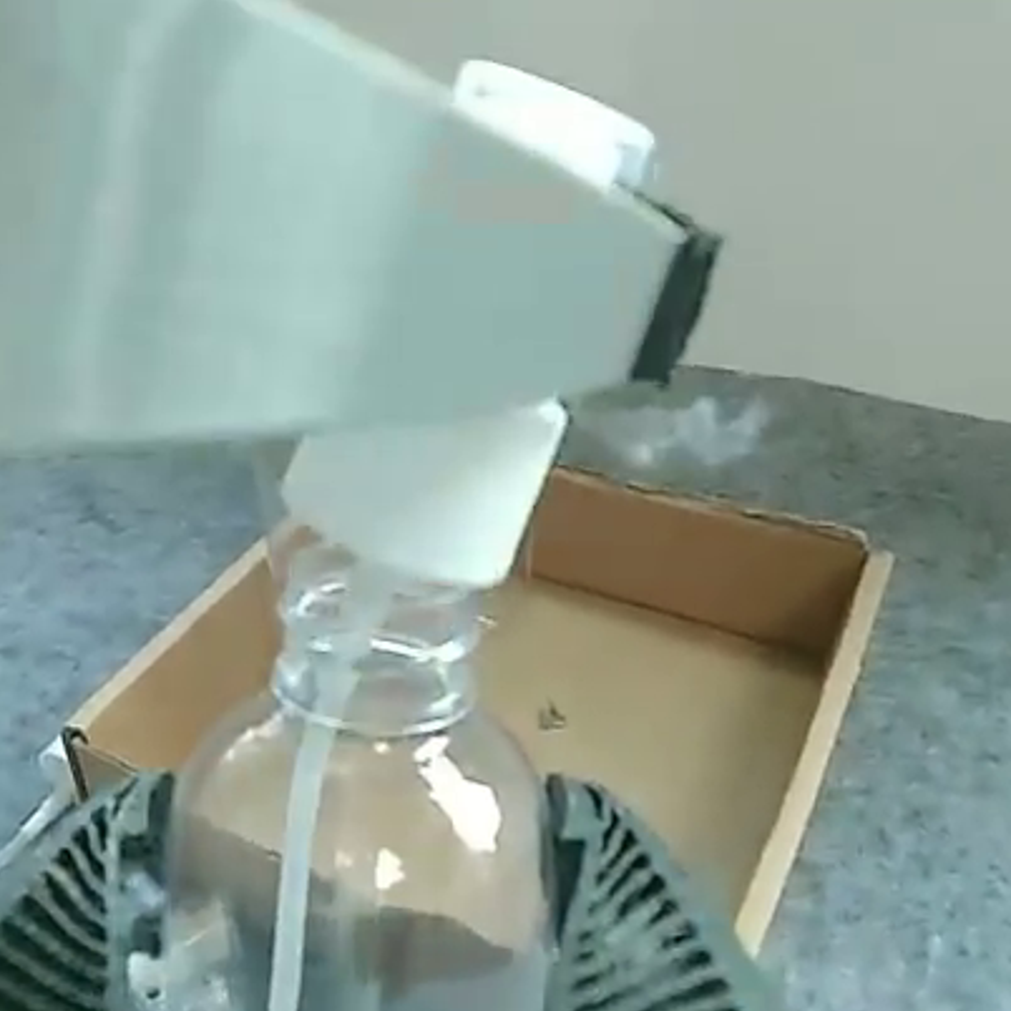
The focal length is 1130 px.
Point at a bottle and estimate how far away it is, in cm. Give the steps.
Location: (363, 801)
Opposite edges: (175, 792), (545, 801)
Apparent size = √((545 - 175)² + (801 - 792)²) = 370 px
Real size ≈ 3.8 cm
Depth = focal length × real size / apparent size = 1130 × 3.8 / 370 = 11.6 cm
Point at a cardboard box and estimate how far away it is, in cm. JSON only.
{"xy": [670, 655], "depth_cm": 32.8}
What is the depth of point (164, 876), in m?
0.111
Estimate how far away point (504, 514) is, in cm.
10.1
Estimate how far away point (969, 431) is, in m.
0.425
